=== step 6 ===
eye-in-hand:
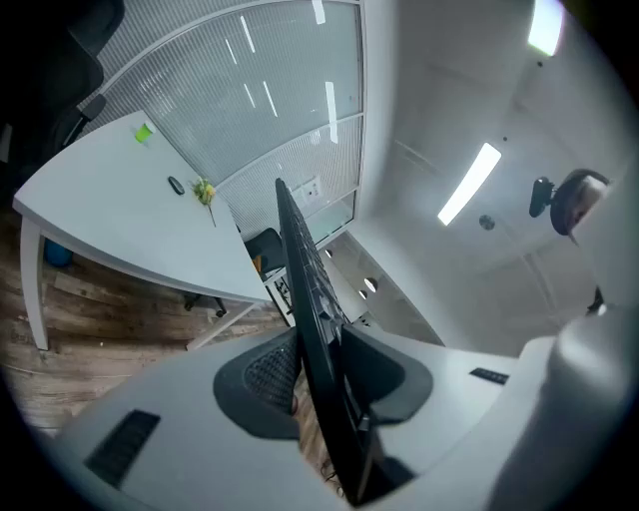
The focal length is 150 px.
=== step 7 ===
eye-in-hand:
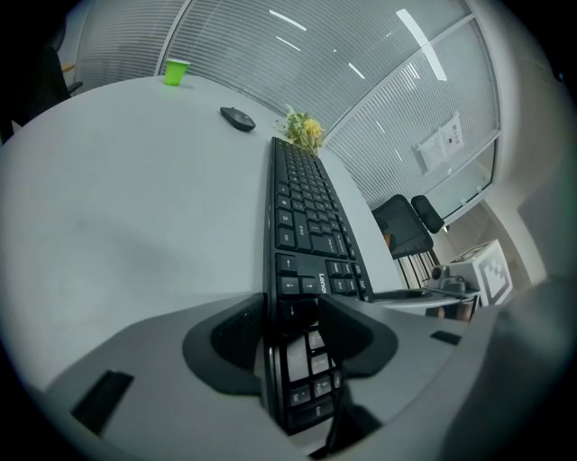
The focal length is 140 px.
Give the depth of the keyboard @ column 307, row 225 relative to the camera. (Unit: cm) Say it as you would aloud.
Fourteen centimetres

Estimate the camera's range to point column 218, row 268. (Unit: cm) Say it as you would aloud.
Ten centimetres

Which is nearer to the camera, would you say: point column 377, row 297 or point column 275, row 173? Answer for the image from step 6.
Point column 275, row 173

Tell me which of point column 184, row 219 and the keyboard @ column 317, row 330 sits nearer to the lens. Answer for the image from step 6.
The keyboard @ column 317, row 330

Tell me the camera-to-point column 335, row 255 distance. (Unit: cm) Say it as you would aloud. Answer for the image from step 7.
Thirteen centimetres

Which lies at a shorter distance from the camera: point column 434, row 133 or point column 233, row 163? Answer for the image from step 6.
Point column 233, row 163

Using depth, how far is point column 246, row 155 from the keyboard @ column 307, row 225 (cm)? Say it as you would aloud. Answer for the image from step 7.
Seventeen centimetres

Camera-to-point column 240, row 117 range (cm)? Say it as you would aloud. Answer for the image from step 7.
Twenty-four centimetres

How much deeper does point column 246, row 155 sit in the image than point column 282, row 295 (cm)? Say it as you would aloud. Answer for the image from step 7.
Eleven centimetres

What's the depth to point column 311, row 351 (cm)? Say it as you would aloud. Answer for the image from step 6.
Ten centimetres

